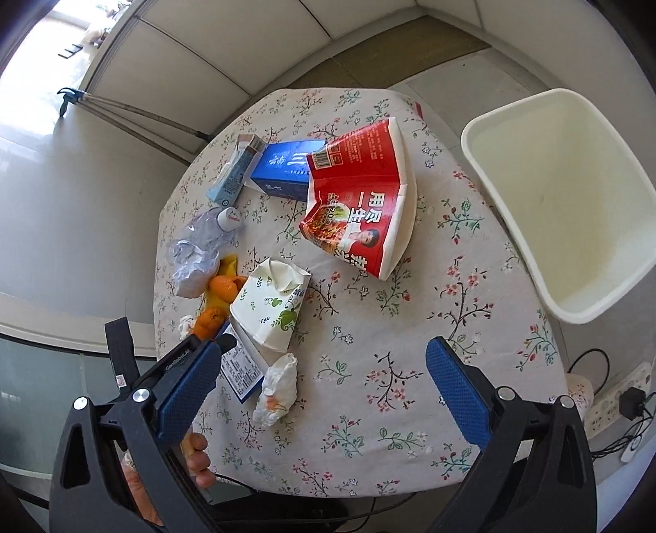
Tell me the distance from the viewpoint to the dark blue box at pixel (287, 168).
Answer: 26.5 cm
Estimate depth: the spot at pixel (255, 424).
Answer: 26.7 cm
Who's farther from the camera here, the red noodle package at pixel (361, 197) or the spot at pixel (173, 101)?
Answer: The spot at pixel (173, 101)
Is the spot at pixel (153, 221) set back farther from the camera than the spot at pixel (415, 163)? Write 1 for yes and 0 for no.
Answer: 1
The spot at pixel (153, 221) and the red noodle package at pixel (361, 197): distance?
Answer: 78.3 cm
Which is at a greater distance from the camera, the spot at pixel (301, 162) or the spot at pixel (329, 244)?
Answer: The spot at pixel (301, 162)
Length of the straight line joining the dark blue box at pixel (287, 168) and the spot at pixel (415, 163)?
Answer: 13.8 cm
